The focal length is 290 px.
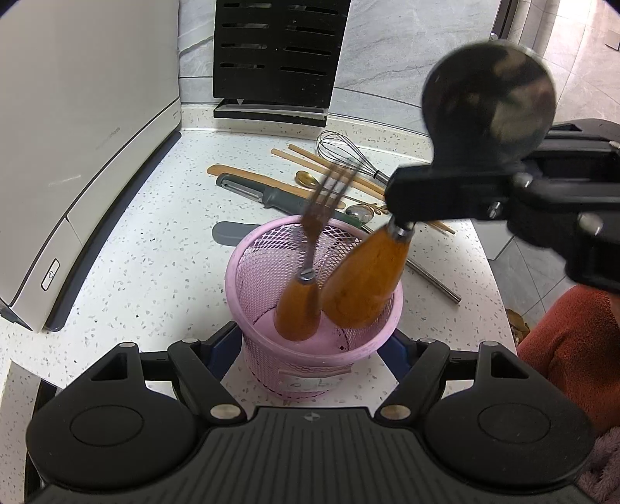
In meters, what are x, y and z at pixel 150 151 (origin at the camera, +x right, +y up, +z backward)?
(-0.215, 0.144, -0.329)

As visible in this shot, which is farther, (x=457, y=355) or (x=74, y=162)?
(x=74, y=162)

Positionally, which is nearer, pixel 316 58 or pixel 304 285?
pixel 304 285

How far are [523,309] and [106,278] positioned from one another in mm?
1490

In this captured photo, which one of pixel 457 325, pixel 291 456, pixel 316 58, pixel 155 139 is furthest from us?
pixel 155 139

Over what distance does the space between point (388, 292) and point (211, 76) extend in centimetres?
41.6

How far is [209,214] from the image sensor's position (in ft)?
0.979

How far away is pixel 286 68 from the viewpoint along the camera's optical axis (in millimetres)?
313

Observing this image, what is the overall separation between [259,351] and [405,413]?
0.262ft

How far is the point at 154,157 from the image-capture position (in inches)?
13.73

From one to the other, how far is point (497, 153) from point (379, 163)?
36.4cm

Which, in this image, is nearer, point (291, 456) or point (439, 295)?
point (291, 456)

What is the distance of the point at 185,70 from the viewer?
0.349 meters

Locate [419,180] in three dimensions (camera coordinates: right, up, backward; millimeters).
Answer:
(37, 26, -90)

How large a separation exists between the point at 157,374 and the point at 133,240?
0.742 feet

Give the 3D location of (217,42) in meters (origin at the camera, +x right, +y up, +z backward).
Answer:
(-0.118, 0.275, -0.279)

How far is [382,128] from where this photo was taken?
41.3 cm

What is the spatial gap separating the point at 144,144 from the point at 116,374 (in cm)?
33.0

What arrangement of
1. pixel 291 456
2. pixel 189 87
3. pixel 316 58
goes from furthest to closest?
pixel 189 87 > pixel 316 58 > pixel 291 456

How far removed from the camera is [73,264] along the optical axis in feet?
0.700

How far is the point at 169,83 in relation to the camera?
322mm

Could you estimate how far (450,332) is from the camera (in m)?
0.244

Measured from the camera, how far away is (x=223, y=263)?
0.853 feet
